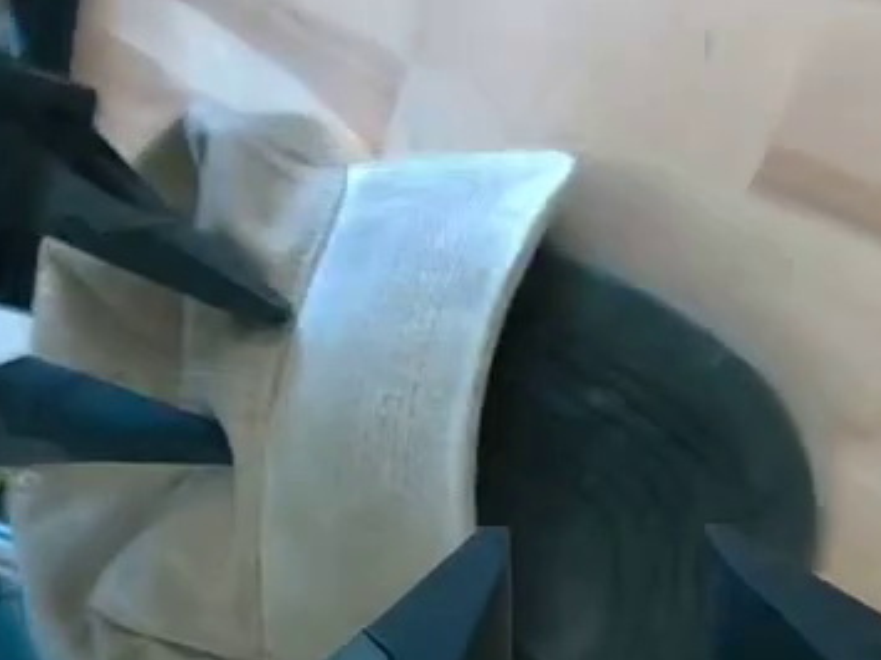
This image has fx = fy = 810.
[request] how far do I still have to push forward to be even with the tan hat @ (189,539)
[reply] 10.1 centimetres.
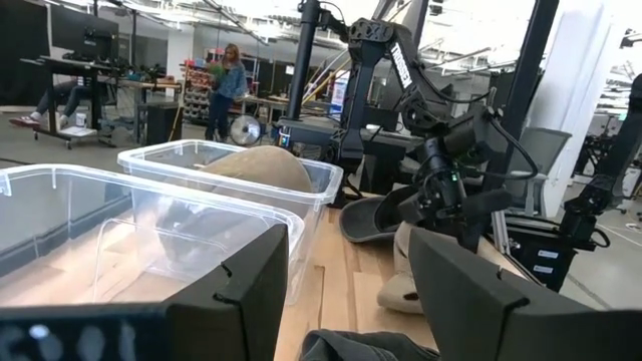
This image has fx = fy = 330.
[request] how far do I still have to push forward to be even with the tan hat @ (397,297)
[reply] 20.1 centimetres.
